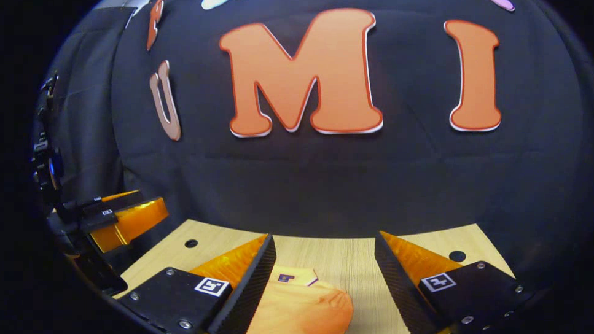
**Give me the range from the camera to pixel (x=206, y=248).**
about 57.0 cm

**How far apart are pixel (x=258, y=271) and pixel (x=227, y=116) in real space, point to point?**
about 43.6 cm

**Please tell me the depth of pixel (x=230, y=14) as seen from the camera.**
about 32.5 cm

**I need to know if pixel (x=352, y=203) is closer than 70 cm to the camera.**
yep

